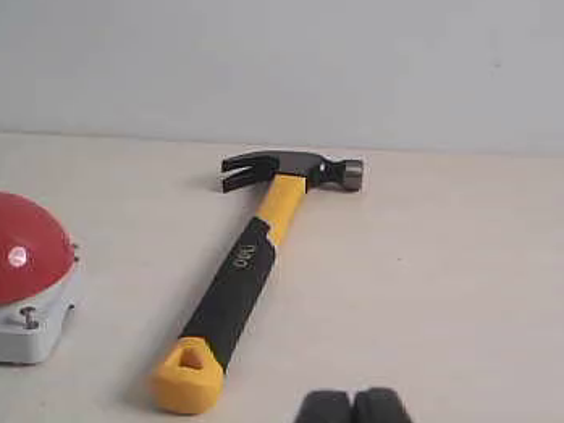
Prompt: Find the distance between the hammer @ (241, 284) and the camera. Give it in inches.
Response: 17.6 inches.

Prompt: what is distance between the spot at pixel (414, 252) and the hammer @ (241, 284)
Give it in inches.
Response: 5.4 inches.

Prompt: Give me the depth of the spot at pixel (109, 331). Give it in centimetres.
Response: 44.9 centimetres.

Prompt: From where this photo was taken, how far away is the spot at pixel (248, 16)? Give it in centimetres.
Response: 63.0 centimetres.

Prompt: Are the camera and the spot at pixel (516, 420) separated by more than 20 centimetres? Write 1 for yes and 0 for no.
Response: 1

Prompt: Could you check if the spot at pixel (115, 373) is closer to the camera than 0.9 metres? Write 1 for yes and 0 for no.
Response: 1

